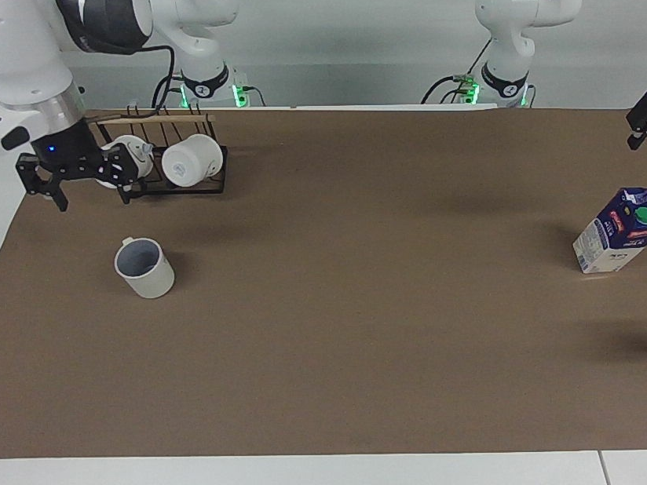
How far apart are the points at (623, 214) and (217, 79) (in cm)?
100.0
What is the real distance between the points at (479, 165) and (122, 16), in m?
0.813
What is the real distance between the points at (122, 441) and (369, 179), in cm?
68.7
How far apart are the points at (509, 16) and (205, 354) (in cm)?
97.7
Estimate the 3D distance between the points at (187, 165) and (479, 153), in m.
0.670
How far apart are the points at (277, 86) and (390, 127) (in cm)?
90.9
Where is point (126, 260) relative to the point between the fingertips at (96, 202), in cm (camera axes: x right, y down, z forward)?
-2.6, 10.8, 15.4
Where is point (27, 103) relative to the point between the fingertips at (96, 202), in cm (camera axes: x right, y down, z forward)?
1.9, -11.8, -18.3
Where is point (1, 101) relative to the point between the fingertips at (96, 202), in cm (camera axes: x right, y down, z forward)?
-1.0, -11.9, -18.4
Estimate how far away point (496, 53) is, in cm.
125.7
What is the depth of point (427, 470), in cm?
77.1
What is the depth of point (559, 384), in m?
0.850
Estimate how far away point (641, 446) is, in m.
0.795
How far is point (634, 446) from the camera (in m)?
0.795
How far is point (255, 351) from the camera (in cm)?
87.5
